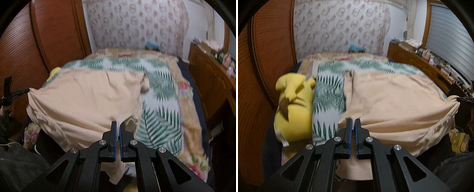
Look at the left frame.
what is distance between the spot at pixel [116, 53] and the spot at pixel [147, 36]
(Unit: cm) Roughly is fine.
102cm

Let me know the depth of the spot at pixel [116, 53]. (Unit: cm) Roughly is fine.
123cm

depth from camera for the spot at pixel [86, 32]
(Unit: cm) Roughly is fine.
173cm

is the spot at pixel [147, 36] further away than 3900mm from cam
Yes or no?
no

